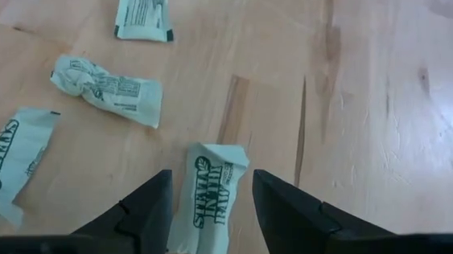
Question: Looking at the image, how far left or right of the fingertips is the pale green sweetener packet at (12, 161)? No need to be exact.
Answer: Just about 8 cm left.

